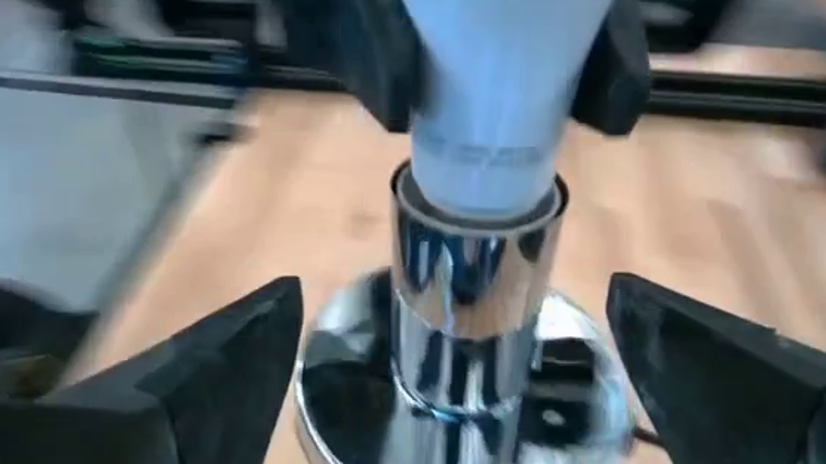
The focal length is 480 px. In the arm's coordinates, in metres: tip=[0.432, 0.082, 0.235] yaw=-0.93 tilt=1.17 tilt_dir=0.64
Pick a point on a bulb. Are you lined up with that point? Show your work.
Bulb: pixel (506, 11)
Spot straight below the gripper: (455, 304)
Gap right in the picture ≈ 0.003 m
Gap up in the picture ≈ 0.003 m
Picture right, in the arm's axes = (cos(yaw), sin(yaw)) = (cos(-0.93), sin(-0.93)) = (0.598, -0.802)
Picture up, in the arm's axes = (-sin(yaw), cos(yaw)) = (0.802, 0.598)
Move = gap right · picture right + gap up · picture up = 0.003 · (0.598, -0.802) + 0.003 · (0.802, 0.598) = (0.004, -0.001) m
Goal = tip + move = (0.432, 0.082) + (0.004, -0.001) = (0.436, 0.081) m
Distance to move = √(0.004² + (-0.001)²) = 0.004 m
Lined up (within 0.02 m)? 0.004 < 0.02, so yes
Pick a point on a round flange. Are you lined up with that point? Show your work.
Round flange: pixel (364, 426)
Spot straight below the gripper: (455, 304)
Gap right in the picture ≈ -0.025 m
Gap up in the picture ≈ -0.003 m
Picture right, in the arm's axes = (cos(yaw), sin(yaw)) = (cos(-0.93), sin(-0.93)) = (0.598, -0.802)
Picture up, in the arm's axes = (-sin(yaw), cos(yaw)) = (0.802, 0.598)
Move = gap right · picture right + gap up · picture up = -0.025 · (0.598, -0.802) + (-0.003) · (0.802, 0.598) = (-0.017, 0.018) m
Goal = tip + move = (0.432, 0.082) + (-0.017, 0.018) = (0.415, 0.100) m
Distance to move = √((-0.017)² + 0.018²) = 0.025 m
Lined up (within 0.02 m)? 0.025 ≥ 0.02, so no
